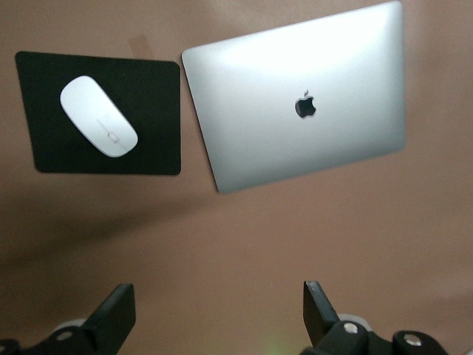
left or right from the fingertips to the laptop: right
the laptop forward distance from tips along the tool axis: 25.8 cm
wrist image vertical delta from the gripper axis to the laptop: 15.6 cm up
